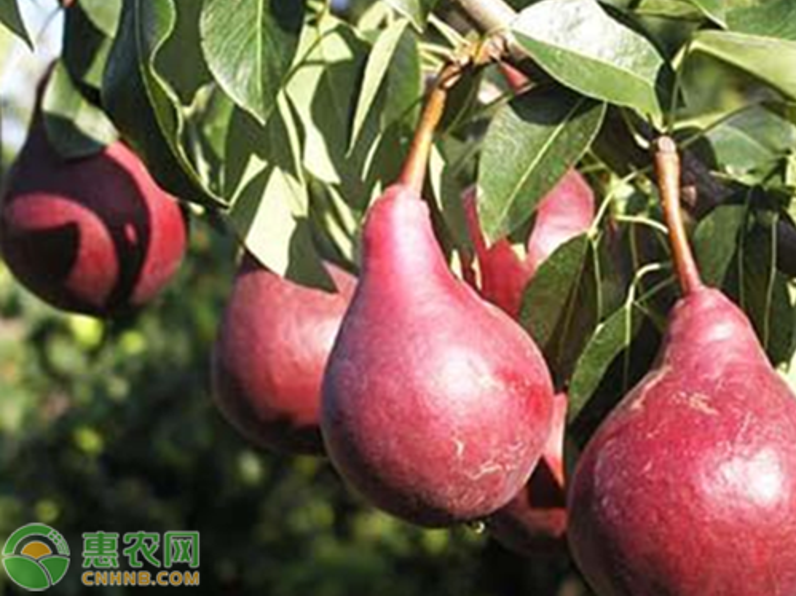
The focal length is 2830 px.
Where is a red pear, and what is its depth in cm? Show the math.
Pixel: (429, 380)
Edge pixels: (426, 109), (458, 520)
Size in pixels = sqrt((458 - 426)^2 + (520 - 109)^2) = 412 px
Real size: about 11.0 cm
Depth = focal length * real size / size in pixels = 2830 * 11.0 / 412 = 75.6 cm
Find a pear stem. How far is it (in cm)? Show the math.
Pixel: (673, 212)
Edge pixels: (662, 136), (689, 294)
Size in pixels = sqrt((689 - 662)^2 + (294 - 136)^2) = 160 px
Real size: about 4.5 cm
Depth = focal length * real size / size in pixels = 2830 * 4.5 / 160 = 79.6 cm
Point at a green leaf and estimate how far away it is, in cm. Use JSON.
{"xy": [149, 91], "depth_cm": 79.9}
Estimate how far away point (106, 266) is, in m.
0.99
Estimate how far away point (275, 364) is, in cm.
91.0
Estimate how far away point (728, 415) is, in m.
0.74
